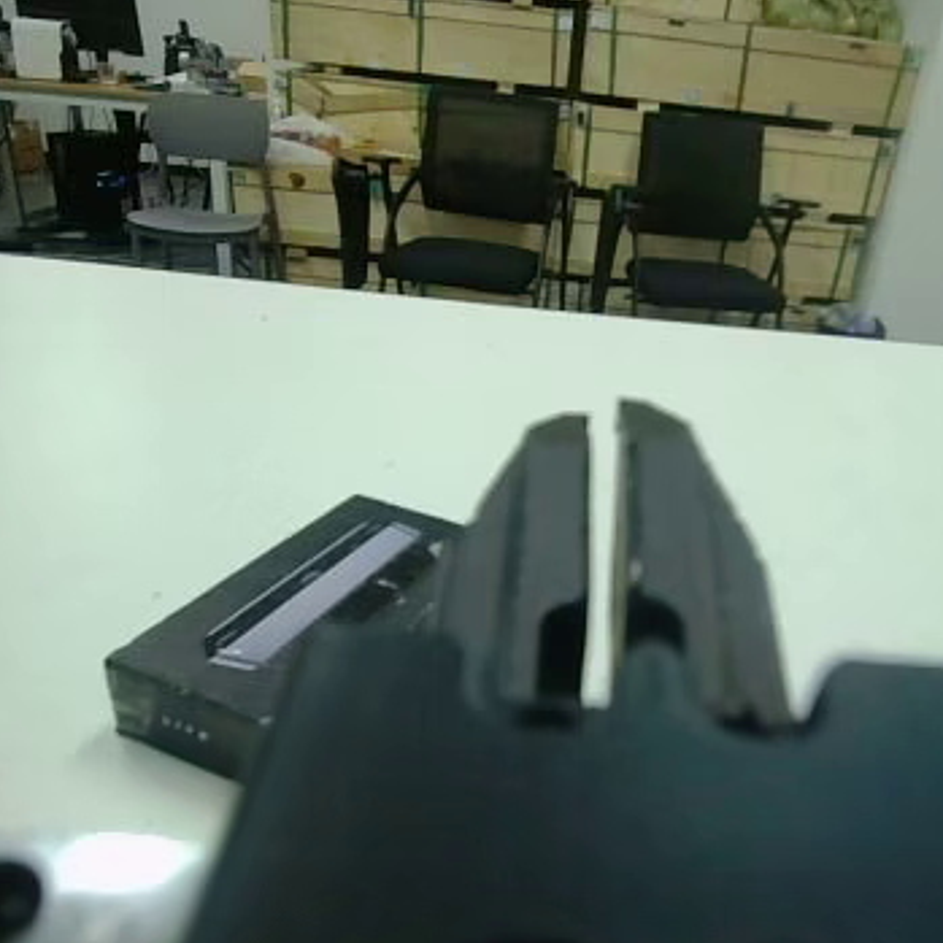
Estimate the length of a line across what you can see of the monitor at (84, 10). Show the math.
Real size: about 38.7 cm
Edges: (17, 5), (136, 14)
Size in pixels = sqrt((136 - 17)^2 + (14 - 5)^2) = 119 px
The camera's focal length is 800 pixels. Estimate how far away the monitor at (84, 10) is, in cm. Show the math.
Distance = focal length * real size / size in pixels = 800 * 38.7 / 119 = 260.2 cm
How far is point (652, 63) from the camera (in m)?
2.066
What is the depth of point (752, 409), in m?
0.499
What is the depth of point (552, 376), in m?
0.515
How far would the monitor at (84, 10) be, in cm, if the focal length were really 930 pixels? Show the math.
Distance = focal length * real size / size in pixels = 930 * 38.7 / 119 = 302.4 cm
